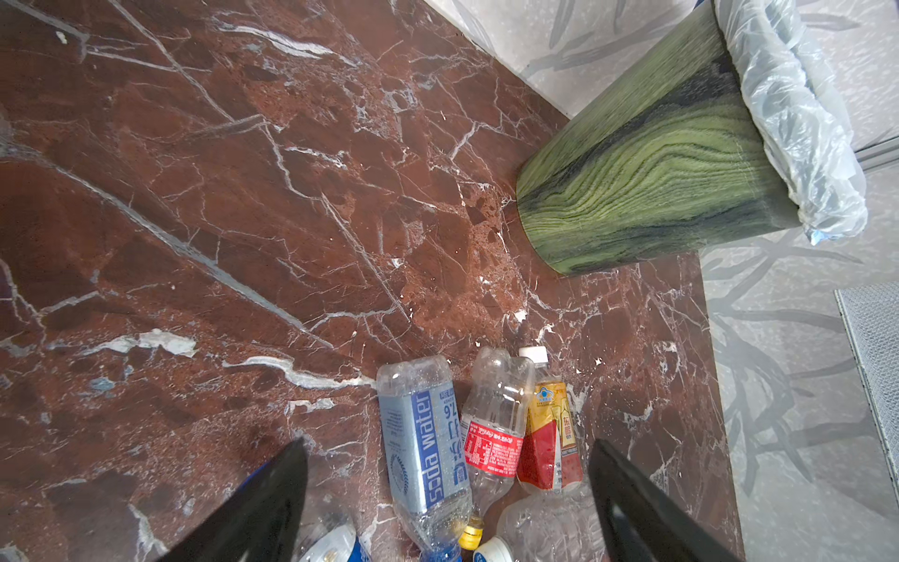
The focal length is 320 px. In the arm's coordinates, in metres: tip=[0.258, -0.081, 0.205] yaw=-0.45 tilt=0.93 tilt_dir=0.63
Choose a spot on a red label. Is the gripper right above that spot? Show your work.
Red label: pixel (491, 447)
Going straight down, the gripper lands at: (313, 418)
Error right in the image: about 0.137 m
Error up in the image: about -0.025 m
Image right, in the arm's axes = (cos(yaw), sin(yaw)) = (cos(-0.45), sin(-0.45)) = (0.900, -0.435)
Image up, in the arm's axes = (-sin(yaw), cos(yaw)) = (0.435, 0.900)
Move = error right * image right + error up * image up = 0.137 * (0.900, -0.435) + (-0.025) * (0.435, 0.900) = (0.112, -0.082) m
New position = tip + move = (0.258, -0.081) + (0.112, -0.082) = (0.370, -0.163) m
Length of the move = sqrt(0.112^2 + (-0.082)^2) = 0.139 m
Lined up (within 0.02 m)? 0.139 >= 0.02, so no
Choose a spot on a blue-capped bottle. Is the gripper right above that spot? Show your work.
Blue-capped bottle: pixel (416, 396)
Going straight down, the gripper lands at: (313, 418)
Error right in the image: about 0.062 m
Error up in the image: about 0.014 m
Image right, in the arm's axes = (cos(yaw), sin(yaw)) = (cos(-0.45), sin(-0.45)) = (0.900, -0.435)
Image up, in the arm's axes = (-sin(yaw), cos(yaw)) = (0.435, 0.900)
Move = error right * image right + error up * image up = 0.062 * (0.900, -0.435) + 0.014 * (0.435, 0.900) = (0.062, -0.014) m
New position = tip + move = (0.258, -0.081) + (0.062, -0.014) = (0.320, -0.095) m
Length of the move = sqrt(0.062^2 + (-0.014)^2) = 0.064 m
Lined up (within 0.02 m)? 0.064 >= 0.02, so no
